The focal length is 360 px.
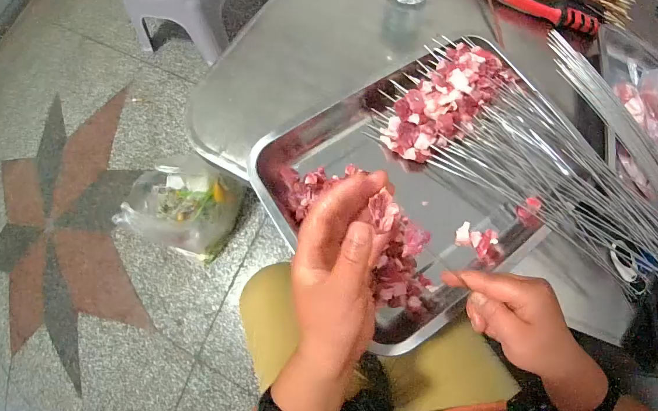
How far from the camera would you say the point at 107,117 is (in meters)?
1.086

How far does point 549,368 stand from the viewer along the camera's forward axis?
0.708 feet

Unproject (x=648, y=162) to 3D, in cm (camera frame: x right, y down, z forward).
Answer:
(42.0, -5.2, 33.3)

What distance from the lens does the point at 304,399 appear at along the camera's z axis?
0.790 ft

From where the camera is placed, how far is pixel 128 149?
1030 mm

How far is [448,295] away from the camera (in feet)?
1.173

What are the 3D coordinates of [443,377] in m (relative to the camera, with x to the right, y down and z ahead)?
(0.131, 0.211, 0.383)

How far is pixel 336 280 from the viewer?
0.227 metres

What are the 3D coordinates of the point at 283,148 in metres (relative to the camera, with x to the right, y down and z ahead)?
(-0.055, -0.067, 0.424)

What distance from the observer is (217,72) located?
0.481 meters

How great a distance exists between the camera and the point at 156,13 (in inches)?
38.67

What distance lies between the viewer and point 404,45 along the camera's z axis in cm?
53.8
